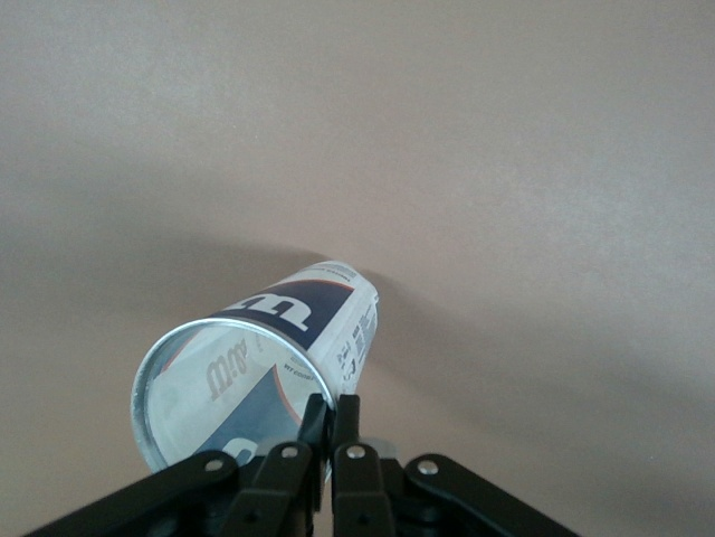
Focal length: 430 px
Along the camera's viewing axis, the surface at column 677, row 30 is 33.7 centimetres out.
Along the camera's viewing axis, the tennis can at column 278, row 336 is 15.5 centimetres out.
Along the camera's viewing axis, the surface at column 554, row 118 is 35.1 centimetres out.
